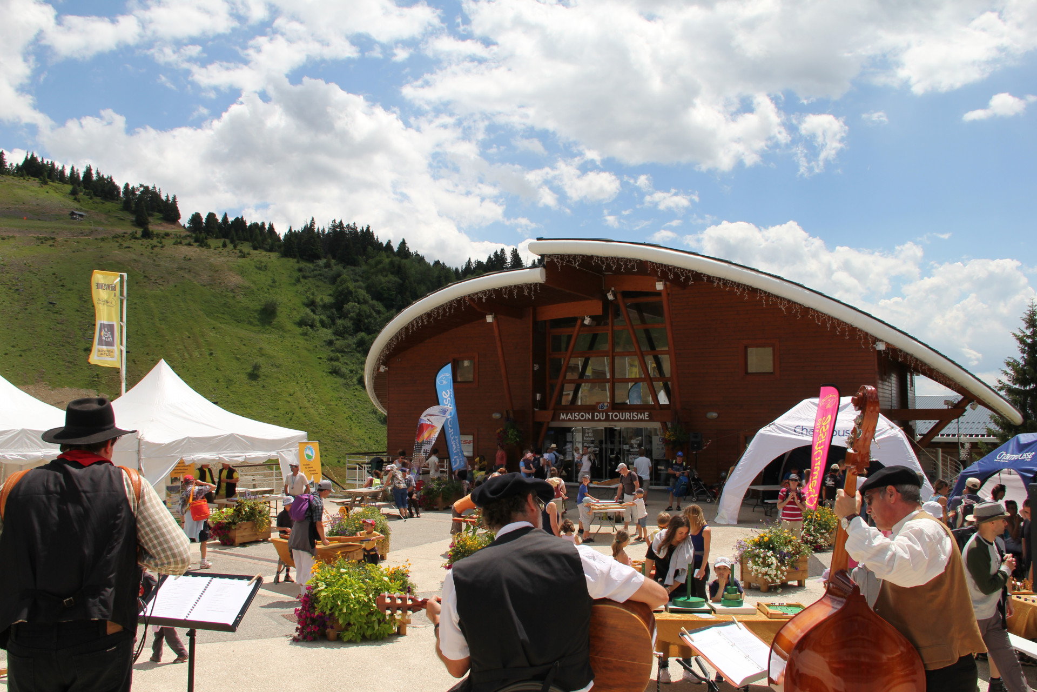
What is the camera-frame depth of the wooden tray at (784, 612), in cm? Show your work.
Edge pixels: (756, 606), (804, 608)
Actual span parallel to the image plane ≈ 34.0 cm
Apparent span = √((804 - 756)² + (608 - 606)²) = 48 px
Focal length ≈ 680 px
Depth = focal length · actual span / apparent span = 680 · 34.0 / 48 = 481.7 cm
